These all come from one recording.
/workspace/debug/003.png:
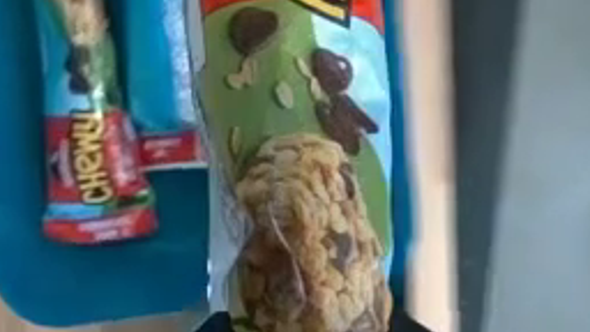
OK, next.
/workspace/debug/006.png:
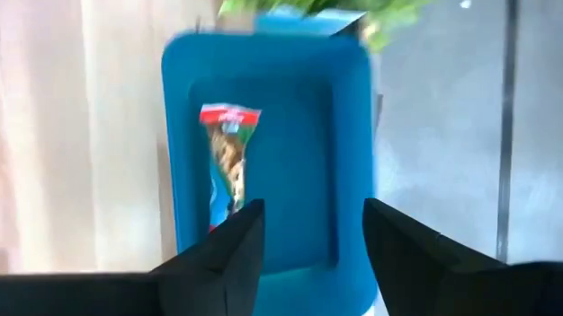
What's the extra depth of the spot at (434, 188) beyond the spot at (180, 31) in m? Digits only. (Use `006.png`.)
0.825
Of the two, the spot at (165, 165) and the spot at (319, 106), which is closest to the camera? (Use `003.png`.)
spot at (319, 106)
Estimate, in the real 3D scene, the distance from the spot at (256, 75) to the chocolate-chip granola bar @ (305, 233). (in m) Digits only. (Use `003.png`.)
0.021
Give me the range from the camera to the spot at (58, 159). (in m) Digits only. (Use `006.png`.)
0.202
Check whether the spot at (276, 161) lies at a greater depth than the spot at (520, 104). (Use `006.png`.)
no
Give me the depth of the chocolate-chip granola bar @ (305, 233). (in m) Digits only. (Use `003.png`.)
0.093
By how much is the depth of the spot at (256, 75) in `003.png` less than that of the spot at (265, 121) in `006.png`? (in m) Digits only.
0.139
